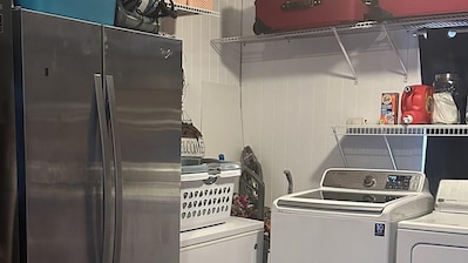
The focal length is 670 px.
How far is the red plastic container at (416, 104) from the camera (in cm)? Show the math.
Edge pixels: (416, 84), (416, 125)
True size: about 22.5 cm
Apparent size = 125 - 84 = 41 px
Depth = focal length * true size / apparent size = 670 * 22.5 / 41 = 367.7 cm
